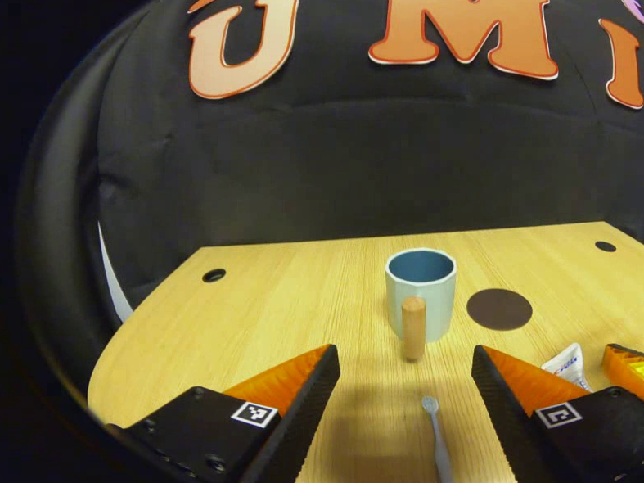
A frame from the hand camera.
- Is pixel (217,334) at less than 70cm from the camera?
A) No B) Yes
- B
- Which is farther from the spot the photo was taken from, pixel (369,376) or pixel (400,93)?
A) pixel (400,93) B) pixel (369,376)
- A
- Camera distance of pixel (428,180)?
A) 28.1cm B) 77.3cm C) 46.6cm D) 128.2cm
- C
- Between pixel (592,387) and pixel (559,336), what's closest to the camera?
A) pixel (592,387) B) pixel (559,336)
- A
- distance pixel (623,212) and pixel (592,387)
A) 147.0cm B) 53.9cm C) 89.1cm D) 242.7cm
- B
